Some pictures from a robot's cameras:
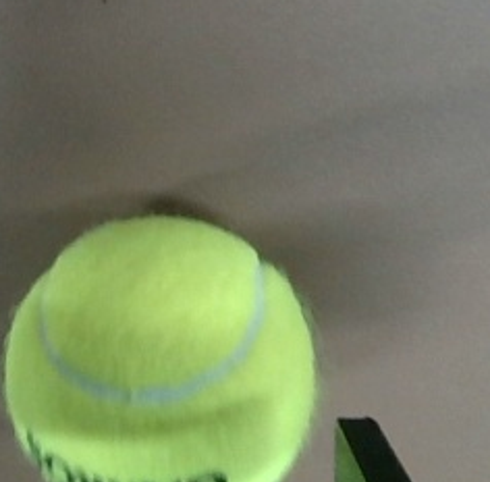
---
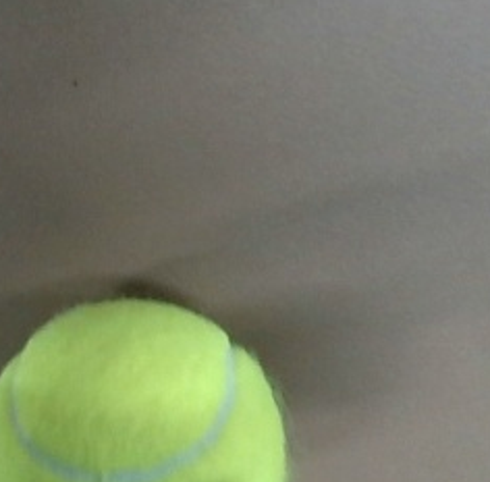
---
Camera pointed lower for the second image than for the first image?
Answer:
no
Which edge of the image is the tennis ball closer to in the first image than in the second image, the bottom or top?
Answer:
top
